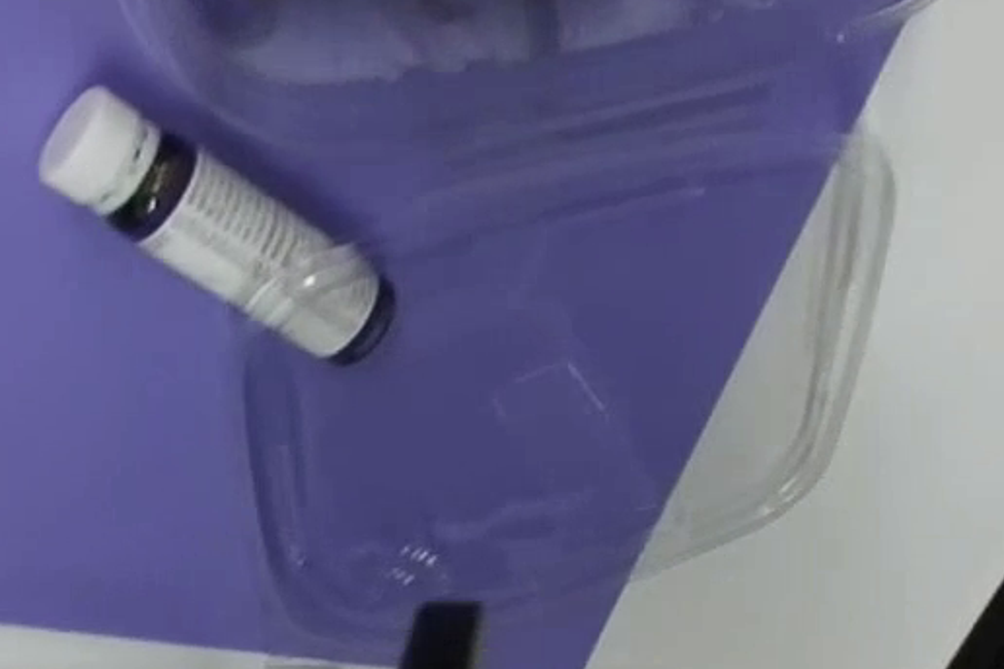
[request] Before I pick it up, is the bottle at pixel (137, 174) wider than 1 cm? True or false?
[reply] True
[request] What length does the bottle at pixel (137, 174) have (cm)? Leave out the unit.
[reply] 8.2
